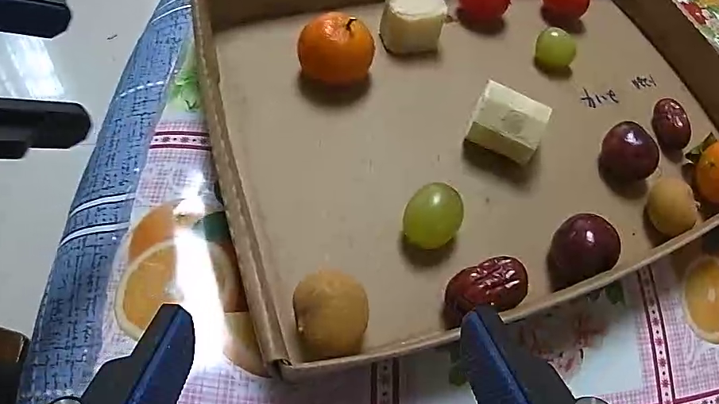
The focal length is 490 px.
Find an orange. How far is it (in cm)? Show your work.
Location: (335, 45)
Endpoints: (297, 48), (374, 48)
Size in the image = 374 - 297 = 77 px
Real size ≈ 3.5 cm
Distance = focal length * real size / size in the image = 490 * 3.5 / 77 = 22.3 cm
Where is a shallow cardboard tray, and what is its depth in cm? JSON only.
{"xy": [318, 174], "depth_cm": 20.5}
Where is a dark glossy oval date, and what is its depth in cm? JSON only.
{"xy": [499, 282], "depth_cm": 16.0}
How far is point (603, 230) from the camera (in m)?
0.168
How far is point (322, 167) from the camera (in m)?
0.207
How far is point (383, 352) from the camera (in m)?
0.132
